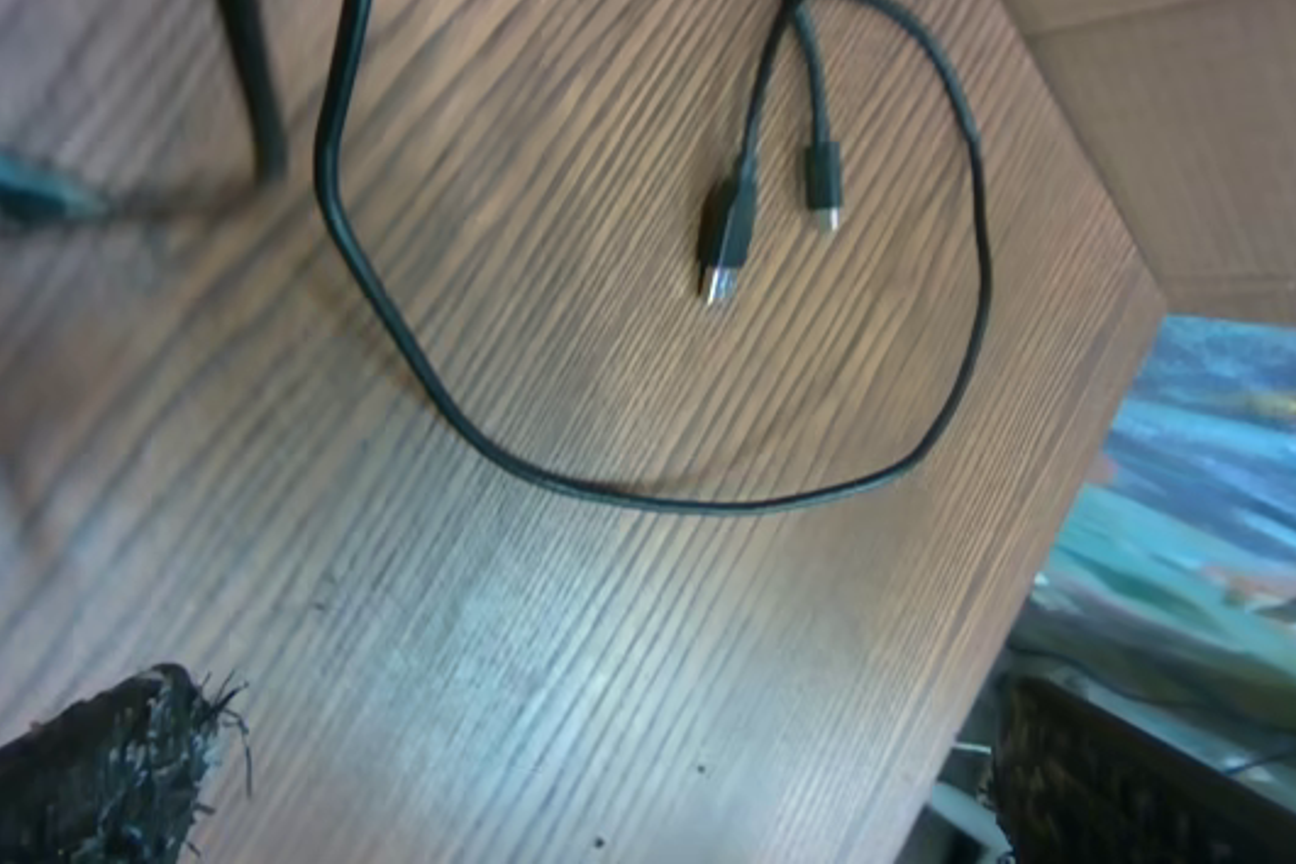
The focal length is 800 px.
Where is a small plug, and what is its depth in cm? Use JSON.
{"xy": [823, 157], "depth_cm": 27.3}
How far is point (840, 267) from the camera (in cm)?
29.9
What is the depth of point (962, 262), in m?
0.338
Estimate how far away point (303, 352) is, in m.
0.202
